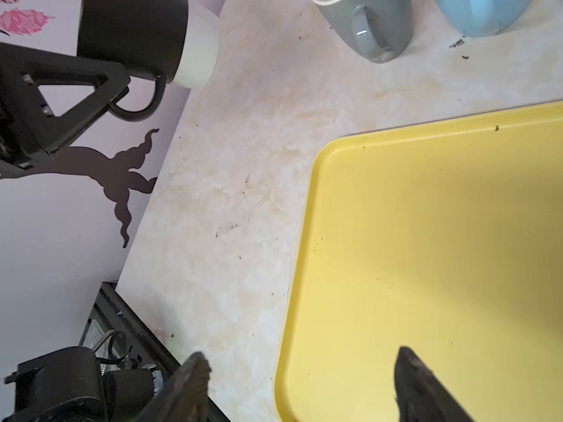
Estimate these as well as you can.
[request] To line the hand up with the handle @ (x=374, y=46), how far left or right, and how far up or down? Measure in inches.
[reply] 2.6 in to the right; 3.3 in up
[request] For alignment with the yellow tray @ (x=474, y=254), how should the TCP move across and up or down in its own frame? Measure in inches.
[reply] 5.2 in to the right; 1.9 in down
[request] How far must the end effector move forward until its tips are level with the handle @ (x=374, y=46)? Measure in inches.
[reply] 9.7 in
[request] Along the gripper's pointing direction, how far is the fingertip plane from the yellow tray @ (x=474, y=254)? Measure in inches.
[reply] 4.9 in
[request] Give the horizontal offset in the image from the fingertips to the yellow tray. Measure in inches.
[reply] 5.2 in to the right
